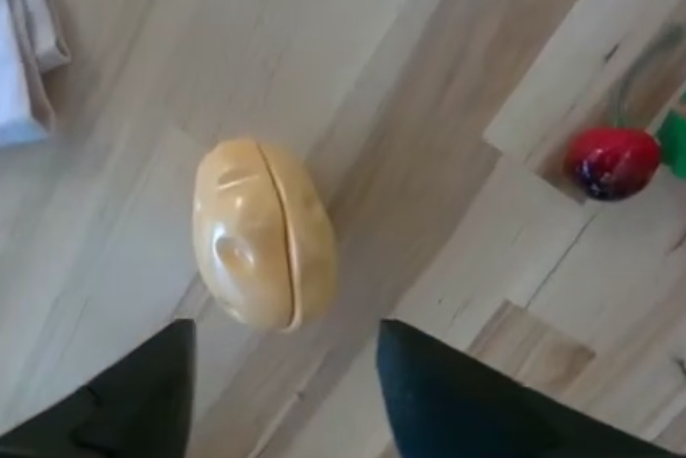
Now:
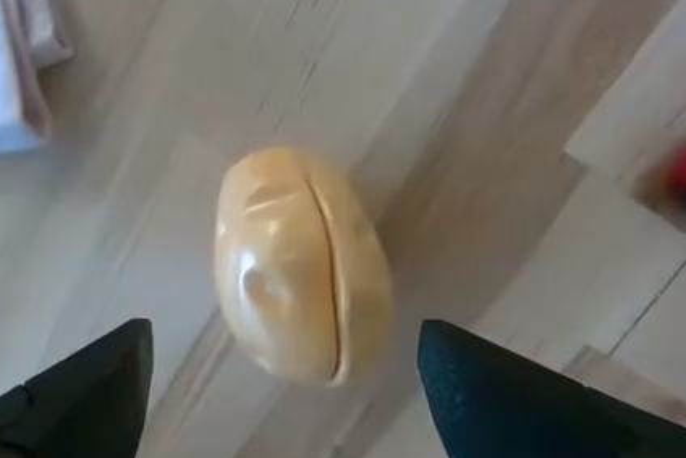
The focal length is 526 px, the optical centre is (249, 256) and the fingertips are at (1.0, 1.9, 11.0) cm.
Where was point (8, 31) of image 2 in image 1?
[18, 42]
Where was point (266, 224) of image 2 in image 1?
[233, 199]
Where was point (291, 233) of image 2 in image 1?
[253, 206]
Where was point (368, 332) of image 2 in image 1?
[318, 288]
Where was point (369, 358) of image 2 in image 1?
[321, 310]
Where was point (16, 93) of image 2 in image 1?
[26, 93]
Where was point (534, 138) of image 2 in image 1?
[457, 128]
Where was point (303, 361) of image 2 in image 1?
[266, 312]
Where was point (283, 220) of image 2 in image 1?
[247, 196]
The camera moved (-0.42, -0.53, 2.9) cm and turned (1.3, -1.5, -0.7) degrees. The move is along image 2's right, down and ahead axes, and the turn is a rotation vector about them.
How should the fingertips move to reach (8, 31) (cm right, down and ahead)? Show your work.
In image 1: (18, 42)
Lens distortion: small
With the camera's turn undone = (18, 42) rotated by (-1.3, 1.5, 0.7) degrees = (39, 55)
Parallax in x = 39 − 8 = 31 px
Pixels from centre = 39 − 249 = -210 px
Depth = (focal length × move right − pixels from centre × move ahead) ÷ parallax = (526 × (-0.42) − (-210) × 2.9) ÷ 31 = (-220.92 − (-609)) ÷ 31 = 388.08 ÷ 31 = 12.5 cm
Right of the camera = (x − centre x) × depth ÷ focal length = (8 − 249) × 12.5 ÷ 526 = -5.7 cm
Down from the camera = (y − centre y) × depth ÷ focal length = (31 − 256) × 12.5 ÷ 526 = -5.3 cm
From the fingertips = (right, down, depth) − fingertips = (-5.7, -5.3, 12.5) − (1.0, 1.9, 11.0) = (-6.7, -7.2, 1.5) cm
If I closed now, would that point be between the fingertips? no
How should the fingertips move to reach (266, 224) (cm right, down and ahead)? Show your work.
In image 1: (233, 199)
Lens distortion: small
With the camera's turn undone = (233, 199) rotated by (-1.3, 1.5, 0.7) degrees = (247, 211)
Parallax in x = 247 − 266 = -19 px
Pixels from centre = 247 − 249 = -2 px
Depth = (focal length × move right − pixels from centre × move ahead) ÷ parallax = (526 × (-0.42) − (-2) × 2.9) ÷ (-19) = (-220.92 − (-5.8)) ÷ (-19) = -215.12 ÷ (-19) = 11.3 cm
Right of the camera = (x − centre x) × depth ÷ focal length = (266 − 249) × 11.3 ÷ 526 = 0.4 cm
Down from the camera = (y − centre y) × depth ÷ focal length = (224 − 256) × 11.3 ÷ 526 = -0.7 cm
From the fingertips = (right, down, depth) − fingertips = (0.4, -0.7, 11.3) − (1.0, 1.9, 11.0) = (-0.6, -2.6, 0.3) cm
If I closed now, would that point be between the fingertips? no
